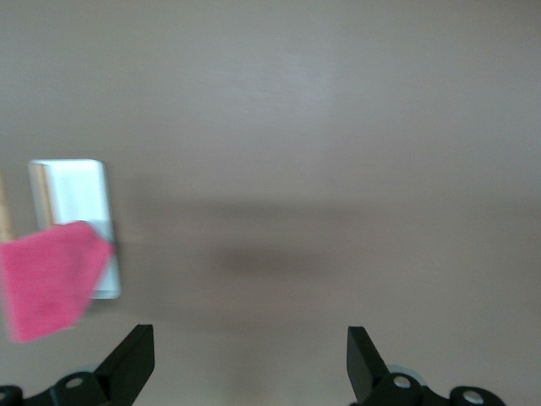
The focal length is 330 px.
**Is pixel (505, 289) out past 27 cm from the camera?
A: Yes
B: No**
A

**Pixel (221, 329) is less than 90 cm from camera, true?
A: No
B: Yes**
B

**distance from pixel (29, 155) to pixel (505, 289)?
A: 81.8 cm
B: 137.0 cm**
A

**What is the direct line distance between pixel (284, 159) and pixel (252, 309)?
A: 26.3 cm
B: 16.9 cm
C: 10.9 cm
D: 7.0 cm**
A

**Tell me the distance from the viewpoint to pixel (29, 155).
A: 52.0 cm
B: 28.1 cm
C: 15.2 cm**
A

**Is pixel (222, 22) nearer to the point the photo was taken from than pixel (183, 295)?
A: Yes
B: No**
A

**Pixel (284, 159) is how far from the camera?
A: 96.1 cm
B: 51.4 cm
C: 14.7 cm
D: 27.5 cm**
B

